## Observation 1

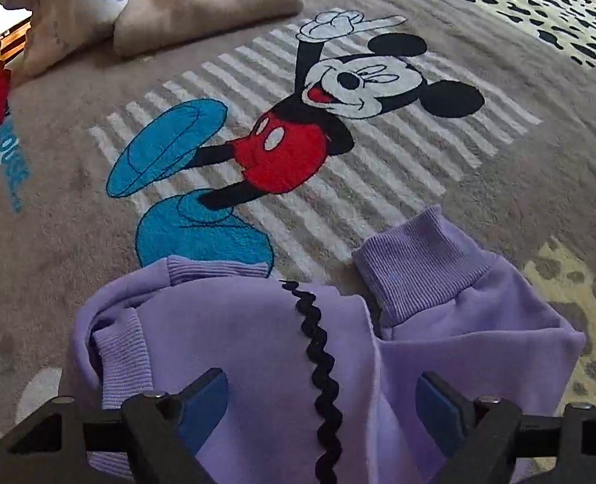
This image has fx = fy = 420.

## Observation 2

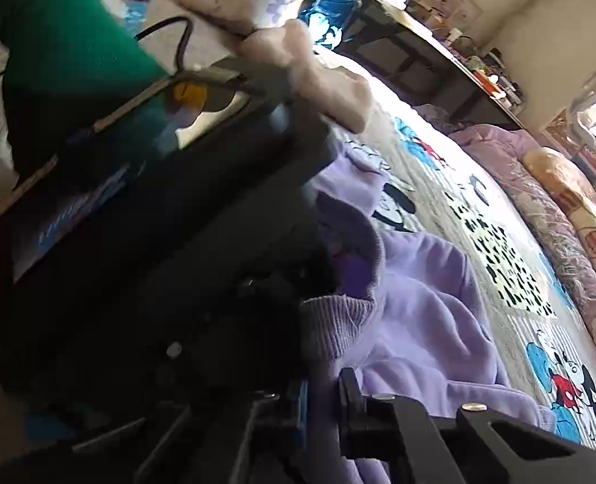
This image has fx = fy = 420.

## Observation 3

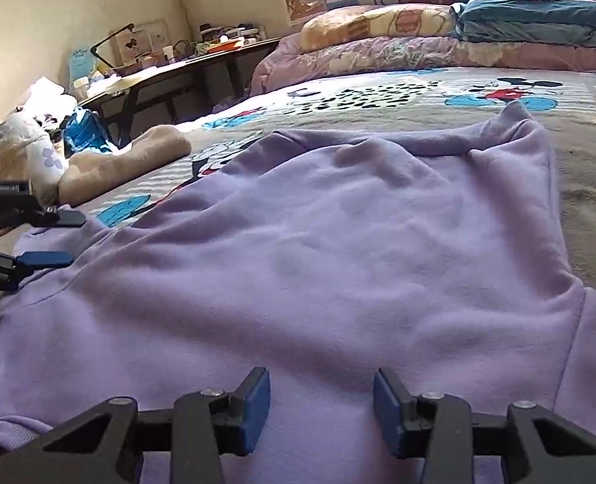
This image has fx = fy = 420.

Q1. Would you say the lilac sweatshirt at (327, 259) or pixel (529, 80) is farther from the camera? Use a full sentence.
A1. Looking at the lilac sweatshirt at (327, 259) and pixel (529, 80), the one further back is pixel (529, 80).

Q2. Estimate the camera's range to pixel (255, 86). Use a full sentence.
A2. The depth of pixel (255, 86) is 162.9 centimeters.

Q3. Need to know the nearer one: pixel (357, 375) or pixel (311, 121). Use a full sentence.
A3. Of pixel (357, 375) and pixel (311, 121), the shallower in depth is pixel (357, 375).

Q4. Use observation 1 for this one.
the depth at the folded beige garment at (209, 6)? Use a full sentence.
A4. Seen from the camera, the folded beige garment at (209, 6) lies at a depth of 45.8 centimeters.

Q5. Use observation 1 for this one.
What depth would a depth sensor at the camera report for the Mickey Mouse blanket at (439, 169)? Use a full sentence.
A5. The depth of the Mickey Mouse blanket at (439, 169) is 31.7 centimeters.

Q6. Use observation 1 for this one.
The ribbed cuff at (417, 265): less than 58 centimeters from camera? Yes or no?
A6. yes

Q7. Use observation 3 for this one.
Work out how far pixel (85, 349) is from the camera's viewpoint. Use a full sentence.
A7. Pixel (85, 349) is at a depth of 22.3 centimeters.

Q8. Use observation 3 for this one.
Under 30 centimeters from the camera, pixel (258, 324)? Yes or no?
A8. yes

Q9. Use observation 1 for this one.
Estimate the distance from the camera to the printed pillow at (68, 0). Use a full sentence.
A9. From where the picture was taken, the printed pillow at (68, 0) is about 44.2 centimeters away.

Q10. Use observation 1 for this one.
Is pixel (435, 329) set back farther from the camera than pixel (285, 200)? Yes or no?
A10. no

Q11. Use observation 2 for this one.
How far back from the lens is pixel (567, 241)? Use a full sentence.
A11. The z-distance from the camera to pixel (567, 241) is 110.7 centimeters.

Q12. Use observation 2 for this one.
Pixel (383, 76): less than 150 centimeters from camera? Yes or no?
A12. no

